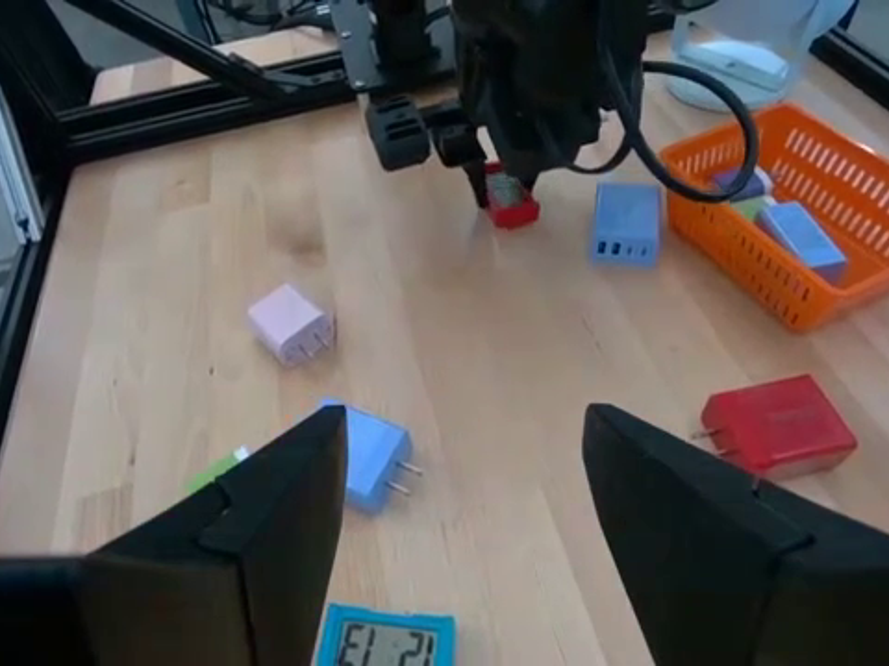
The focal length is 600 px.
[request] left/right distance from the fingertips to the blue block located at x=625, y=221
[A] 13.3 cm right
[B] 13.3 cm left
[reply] [A] 13.3 cm right
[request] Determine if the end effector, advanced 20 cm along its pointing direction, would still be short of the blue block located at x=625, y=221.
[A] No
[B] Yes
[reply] [B] Yes
